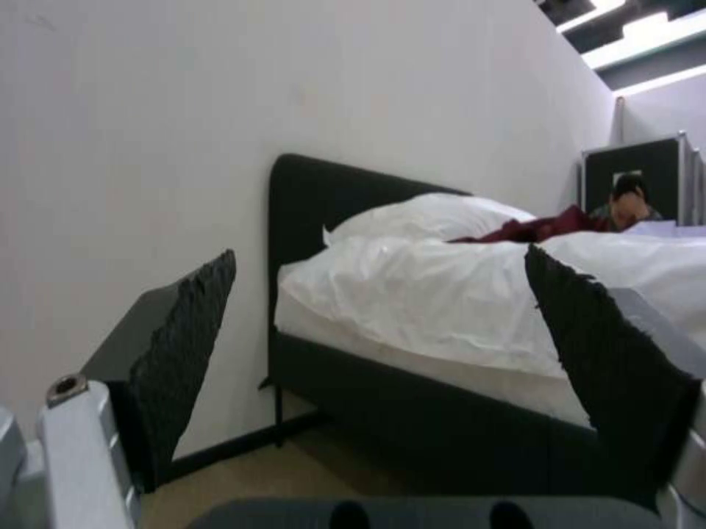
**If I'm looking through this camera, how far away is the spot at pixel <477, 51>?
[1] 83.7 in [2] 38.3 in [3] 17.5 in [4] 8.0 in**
1

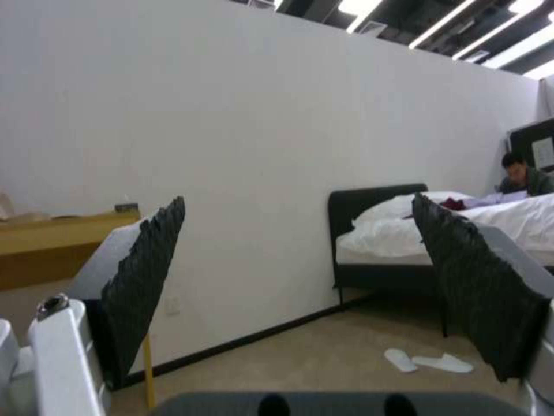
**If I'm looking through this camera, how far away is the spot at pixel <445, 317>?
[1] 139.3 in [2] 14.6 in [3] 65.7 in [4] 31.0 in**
3

